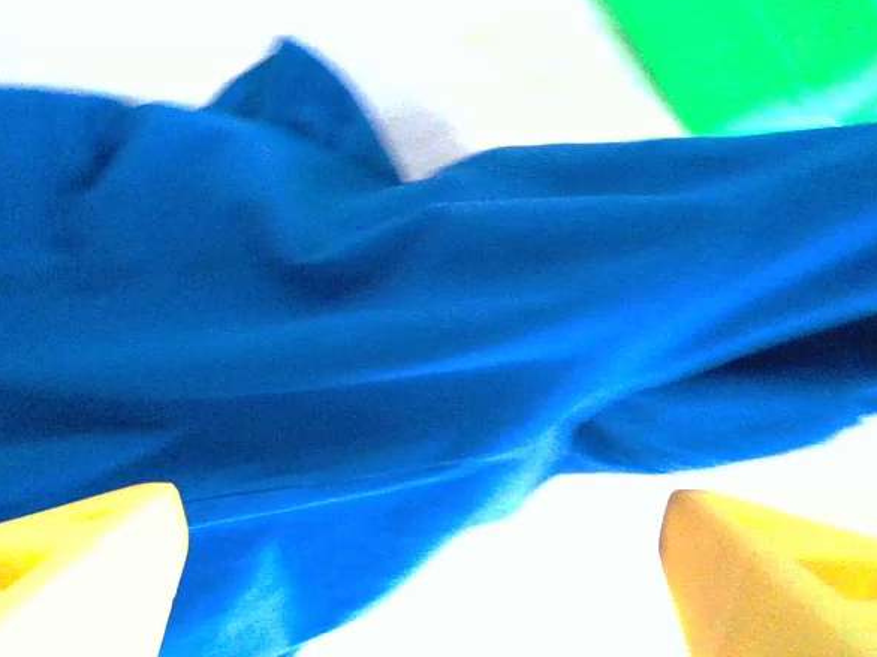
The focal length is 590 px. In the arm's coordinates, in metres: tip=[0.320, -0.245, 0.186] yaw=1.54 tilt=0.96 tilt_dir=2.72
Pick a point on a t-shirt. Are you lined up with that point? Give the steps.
T-shirt: at (400, 315)
Where the gripper would land if lowered vertically: (242, 534)
Offset right in the image ≈ 0.027 m
Offset up in the image ≈ 0.063 m
Image right, in the arm's axes = (cos(yaw), sin(yaw)) = (cos(1.54), sin(1.54)) = (0.031, 1.000)
Image up, in the arm's axes = (-sin(yaw), cos(yaw)) = (-1.000, 0.031)
Move = offset right * image right + offset up * image up = 0.027 * (0.031, 1.000) + 0.063 * (-1.000, 0.031) = (-0.062, 0.029) m
Goal = tip + move = (0.320, -0.245) + (-0.062, 0.029) = (0.258, -0.216) m
Distance to move = sqrt((-0.062)^2 + 0.029^2) = 0.068 m
Lined up (within 0.02 m)? 0.068 >= 0.02, so no
